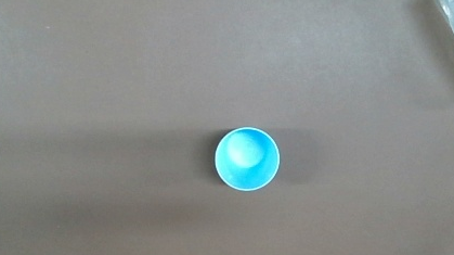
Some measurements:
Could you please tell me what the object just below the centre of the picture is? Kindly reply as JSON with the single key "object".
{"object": "cup"}
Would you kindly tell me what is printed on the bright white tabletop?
The surface is actually a dull grey-brown rather than bright white, and no printing can be seen on it.
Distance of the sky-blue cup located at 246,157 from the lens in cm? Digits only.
57.2
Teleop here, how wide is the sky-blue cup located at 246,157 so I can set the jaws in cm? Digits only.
8.4
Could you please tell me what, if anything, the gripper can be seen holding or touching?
Nothing that can be seen.
